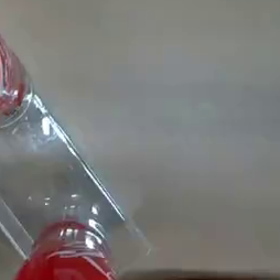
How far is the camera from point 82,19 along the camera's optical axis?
437 millimetres

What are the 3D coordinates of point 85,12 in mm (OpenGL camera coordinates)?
(-56, 126, -437)

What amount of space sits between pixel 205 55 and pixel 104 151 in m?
0.138

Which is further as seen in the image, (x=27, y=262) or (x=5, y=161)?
(x=5, y=161)

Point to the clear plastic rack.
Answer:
(53, 182)

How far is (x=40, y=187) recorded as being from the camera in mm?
431

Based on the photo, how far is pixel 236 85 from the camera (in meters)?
0.453

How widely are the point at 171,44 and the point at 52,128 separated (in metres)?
0.145

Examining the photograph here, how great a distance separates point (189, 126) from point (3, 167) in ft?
0.636

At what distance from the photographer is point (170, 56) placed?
17.55 inches

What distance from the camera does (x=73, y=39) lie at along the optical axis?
1.430 feet

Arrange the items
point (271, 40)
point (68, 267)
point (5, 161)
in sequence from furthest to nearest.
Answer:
1. point (271, 40)
2. point (5, 161)
3. point (68, 267)

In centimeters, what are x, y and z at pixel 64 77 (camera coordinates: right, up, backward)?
(-7.7, 6.3, -43.5)

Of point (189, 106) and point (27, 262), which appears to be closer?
point (27, 262)

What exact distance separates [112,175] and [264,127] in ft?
0.527

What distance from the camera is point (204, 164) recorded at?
1.475 feet

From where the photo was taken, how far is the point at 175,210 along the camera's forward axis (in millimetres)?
446

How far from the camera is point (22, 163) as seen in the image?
429mm
